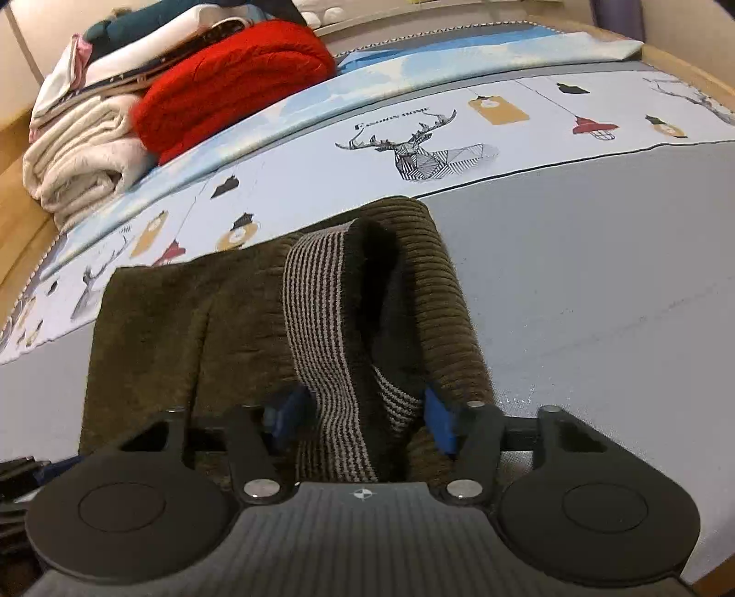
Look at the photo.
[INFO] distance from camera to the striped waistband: 15.0 centimeters.
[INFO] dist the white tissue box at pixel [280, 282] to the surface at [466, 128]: Not in this picture.
